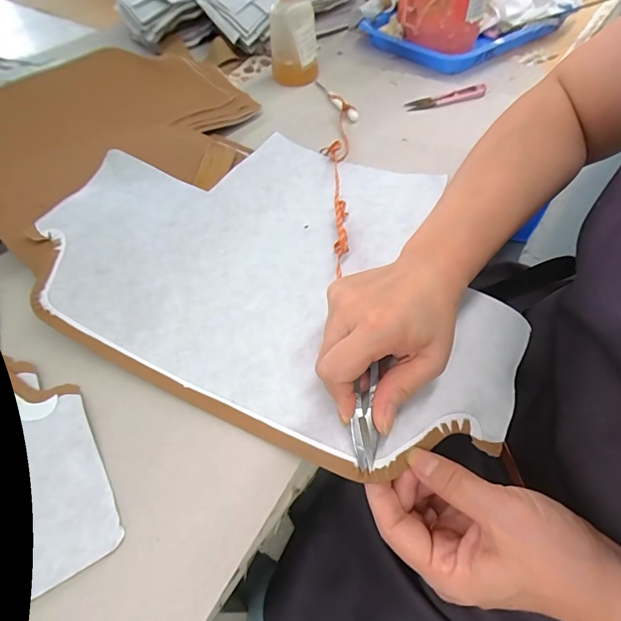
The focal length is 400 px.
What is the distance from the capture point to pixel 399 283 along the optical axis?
24.7 centimetres

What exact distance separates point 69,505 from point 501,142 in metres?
0.377

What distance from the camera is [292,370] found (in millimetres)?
277

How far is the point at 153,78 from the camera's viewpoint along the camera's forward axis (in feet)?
1.631

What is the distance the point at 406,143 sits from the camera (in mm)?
451

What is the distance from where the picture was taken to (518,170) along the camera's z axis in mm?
279

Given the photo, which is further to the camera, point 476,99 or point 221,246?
point 476,99

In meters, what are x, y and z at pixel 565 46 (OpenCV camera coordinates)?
(0.368, -0.382, 0.572)

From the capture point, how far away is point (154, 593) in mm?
204

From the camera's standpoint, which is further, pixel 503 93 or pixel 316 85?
pixel 316 85

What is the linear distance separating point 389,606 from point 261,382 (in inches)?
9.31

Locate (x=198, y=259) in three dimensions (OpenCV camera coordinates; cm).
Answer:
(-9.7, -4.4, 34.3)

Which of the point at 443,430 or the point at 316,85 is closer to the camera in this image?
the point at 443,430

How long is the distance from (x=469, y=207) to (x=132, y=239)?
0.276m

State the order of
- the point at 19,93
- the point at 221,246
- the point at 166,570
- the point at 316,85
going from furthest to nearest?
the point at 316,85 > the point at 19,93 > the point at 221,246 > the point at 166,570

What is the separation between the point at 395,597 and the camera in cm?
33.6

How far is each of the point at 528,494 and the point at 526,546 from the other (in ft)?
0.077

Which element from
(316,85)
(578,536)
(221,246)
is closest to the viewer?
(578,536)

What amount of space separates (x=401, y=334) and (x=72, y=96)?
530 mm

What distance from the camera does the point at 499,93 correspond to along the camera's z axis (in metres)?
0.508

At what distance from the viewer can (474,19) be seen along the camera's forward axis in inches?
21.60

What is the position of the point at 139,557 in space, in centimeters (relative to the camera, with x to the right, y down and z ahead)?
(-9.2, 13.4, 21.4)

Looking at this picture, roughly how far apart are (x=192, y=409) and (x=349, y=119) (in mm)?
395
